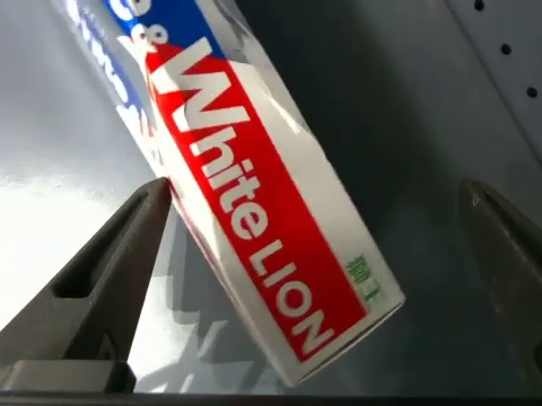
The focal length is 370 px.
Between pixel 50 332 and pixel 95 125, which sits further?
pixel 95 125

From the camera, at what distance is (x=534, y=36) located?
0.174 meters

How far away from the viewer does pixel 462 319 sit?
0.196 m

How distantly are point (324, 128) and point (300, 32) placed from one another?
5.1 cm

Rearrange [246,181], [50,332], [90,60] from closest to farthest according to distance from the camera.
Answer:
[50,332], [246,181], [90,60]

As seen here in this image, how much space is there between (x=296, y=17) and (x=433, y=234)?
134 mm

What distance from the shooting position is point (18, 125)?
153mm

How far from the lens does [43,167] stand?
152mm

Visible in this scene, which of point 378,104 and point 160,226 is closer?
point 160,226

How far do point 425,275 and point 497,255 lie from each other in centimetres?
10.2

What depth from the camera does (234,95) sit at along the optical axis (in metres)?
0.102

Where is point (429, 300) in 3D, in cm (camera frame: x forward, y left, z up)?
(19.4, -8.5, -5.2)

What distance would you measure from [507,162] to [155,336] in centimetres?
20.1

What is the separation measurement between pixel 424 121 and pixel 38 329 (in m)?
0.191

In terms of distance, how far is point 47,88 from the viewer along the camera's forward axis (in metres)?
0.160

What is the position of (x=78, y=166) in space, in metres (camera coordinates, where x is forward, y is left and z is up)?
(0.156, 0.079, 0.015)

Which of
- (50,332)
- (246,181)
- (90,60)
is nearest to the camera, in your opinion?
(50,332)

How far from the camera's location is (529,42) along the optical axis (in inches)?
6.97

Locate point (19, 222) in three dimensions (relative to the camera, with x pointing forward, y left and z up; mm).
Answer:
(149, 98, -8)

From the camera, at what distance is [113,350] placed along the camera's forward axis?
3.38 inches

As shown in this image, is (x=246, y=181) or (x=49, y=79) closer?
(x=246, y=181)

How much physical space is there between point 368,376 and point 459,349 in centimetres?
5.3

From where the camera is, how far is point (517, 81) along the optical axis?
0.625 feet
